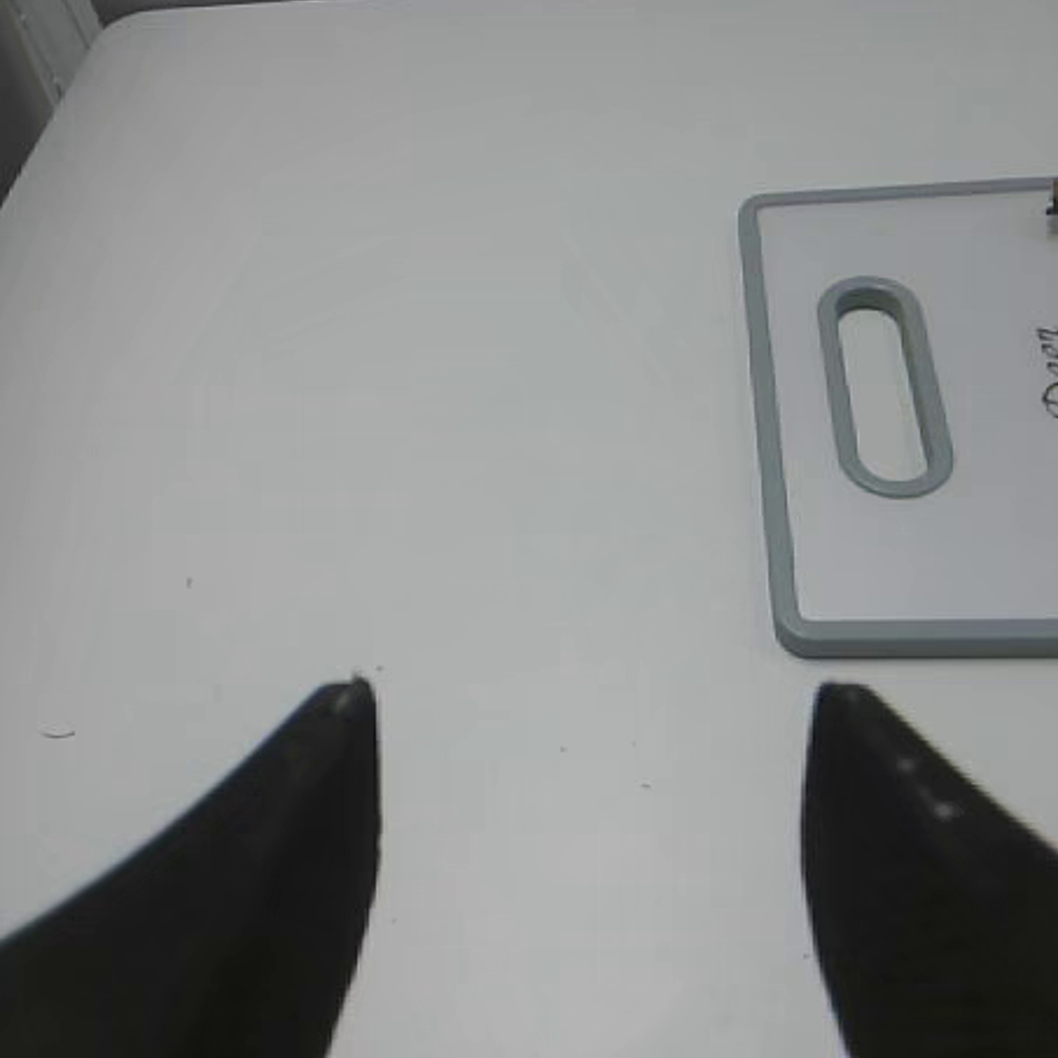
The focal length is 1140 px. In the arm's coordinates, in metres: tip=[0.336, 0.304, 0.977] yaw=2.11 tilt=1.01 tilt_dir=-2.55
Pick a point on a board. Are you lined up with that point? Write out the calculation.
Board: at (795, 405)
Going straight down, the gripper lands: below the image
Error right in the image ≈ 0.067 m
Error up in the image ≈ 0.237 m
Image right, in the arm's axes = (cos(yaw), sin(yaw)) = (cos(2.11), sin(2.11)) = (-0.513, 0.858)
Image up, in the arm's axes = (-sin(yaw), cos(yaw)) = (-0.858, -0.513)
Move = error right * image right + error up * image up = 0.067 * (-0.513, 0.858) + 0.237 * (-0.858, -0.513) = (-0.238, -0.064) m
Target = tip + move = (0.336, 0.304) + (-0.238, -0.064) = (0.098, 0.240) m
Length of the move = sqrt((-0.238)^2 + (-0.064)^2) = 0.246 m
Lined up (within 0.02 m)? 0.246 >= 0.02, so no
